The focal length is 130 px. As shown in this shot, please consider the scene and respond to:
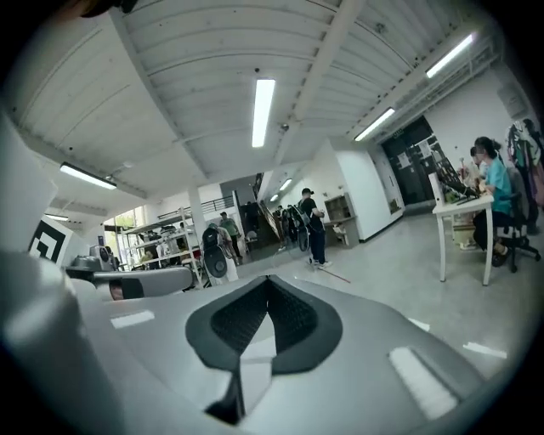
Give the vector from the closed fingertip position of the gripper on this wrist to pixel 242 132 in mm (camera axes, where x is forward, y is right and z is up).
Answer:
(2037, -485, 1570)

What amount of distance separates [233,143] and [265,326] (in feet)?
9.94

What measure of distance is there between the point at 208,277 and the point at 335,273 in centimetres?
284.3

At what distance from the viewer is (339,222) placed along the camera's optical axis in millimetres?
2811

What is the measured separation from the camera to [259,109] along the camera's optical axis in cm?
130.3

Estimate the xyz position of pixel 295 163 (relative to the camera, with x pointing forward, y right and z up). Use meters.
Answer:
(3.648, 0.782, 1.486)

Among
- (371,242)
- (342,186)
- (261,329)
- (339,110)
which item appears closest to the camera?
(261,329)

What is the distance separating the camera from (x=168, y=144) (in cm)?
170.3

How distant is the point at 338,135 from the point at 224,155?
10.042 ft

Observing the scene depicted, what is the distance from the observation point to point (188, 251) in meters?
2.39

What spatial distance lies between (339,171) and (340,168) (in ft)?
0.24

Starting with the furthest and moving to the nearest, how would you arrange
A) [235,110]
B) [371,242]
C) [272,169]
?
[272,169] → [371,242] → [235,110]

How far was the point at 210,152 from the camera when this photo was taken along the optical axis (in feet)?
7.90

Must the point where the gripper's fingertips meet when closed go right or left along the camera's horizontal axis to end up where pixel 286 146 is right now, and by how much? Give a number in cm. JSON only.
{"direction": "right", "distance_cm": 39.3}

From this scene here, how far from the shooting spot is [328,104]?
1848 millimetres

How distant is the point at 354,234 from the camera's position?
2.72 m

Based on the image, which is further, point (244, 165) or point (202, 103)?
point (244, 165)

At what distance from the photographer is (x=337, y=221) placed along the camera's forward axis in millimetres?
2872

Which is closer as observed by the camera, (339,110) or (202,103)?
(202,103)

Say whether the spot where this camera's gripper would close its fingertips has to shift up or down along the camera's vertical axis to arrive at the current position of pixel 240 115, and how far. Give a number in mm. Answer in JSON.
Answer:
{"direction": "up", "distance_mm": 1621}

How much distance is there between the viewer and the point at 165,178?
2582 mm

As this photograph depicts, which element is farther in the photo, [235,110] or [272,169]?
[272,169]

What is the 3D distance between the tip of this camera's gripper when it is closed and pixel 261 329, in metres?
1.60

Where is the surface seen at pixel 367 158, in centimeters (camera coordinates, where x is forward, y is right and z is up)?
(304.6, 287.0, 160.3)

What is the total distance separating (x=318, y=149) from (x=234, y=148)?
2359 mm

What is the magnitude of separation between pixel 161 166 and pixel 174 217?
115.8cm

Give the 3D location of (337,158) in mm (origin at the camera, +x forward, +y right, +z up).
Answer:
(2843, 1713, 1370)
